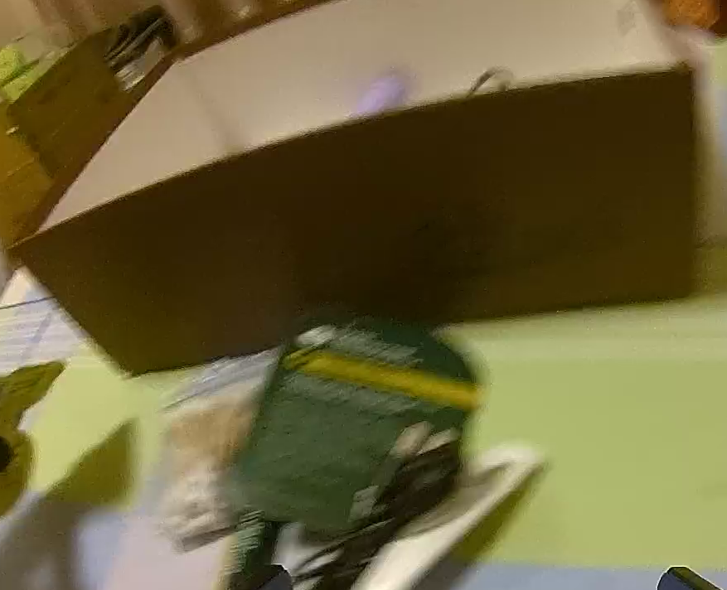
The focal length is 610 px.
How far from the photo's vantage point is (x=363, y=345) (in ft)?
0.951

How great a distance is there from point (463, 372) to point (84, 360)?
0.963 feet

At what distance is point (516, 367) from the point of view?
0.275 meters

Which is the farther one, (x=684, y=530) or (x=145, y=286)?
(x=145, y=286)

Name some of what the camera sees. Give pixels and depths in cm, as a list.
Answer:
- spoon handle (395, 582): 19.9 cm

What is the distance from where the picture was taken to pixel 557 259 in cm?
26.4

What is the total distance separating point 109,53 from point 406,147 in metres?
1.571

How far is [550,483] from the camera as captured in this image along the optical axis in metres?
0.228

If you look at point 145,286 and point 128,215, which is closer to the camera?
point 128,215

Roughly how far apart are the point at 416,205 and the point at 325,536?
0.144 m

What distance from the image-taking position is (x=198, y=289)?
31.7 cm

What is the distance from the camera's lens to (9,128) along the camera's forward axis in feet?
3.695

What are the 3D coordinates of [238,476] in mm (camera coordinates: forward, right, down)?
(239, -52, 71)

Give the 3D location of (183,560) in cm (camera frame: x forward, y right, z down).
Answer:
(26.7, -9.0, 12.1)

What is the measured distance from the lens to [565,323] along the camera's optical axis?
282 millimetres

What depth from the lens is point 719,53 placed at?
41.6 cm

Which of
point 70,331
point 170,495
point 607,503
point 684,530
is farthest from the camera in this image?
point 70,331

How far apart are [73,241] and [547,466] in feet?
0.846
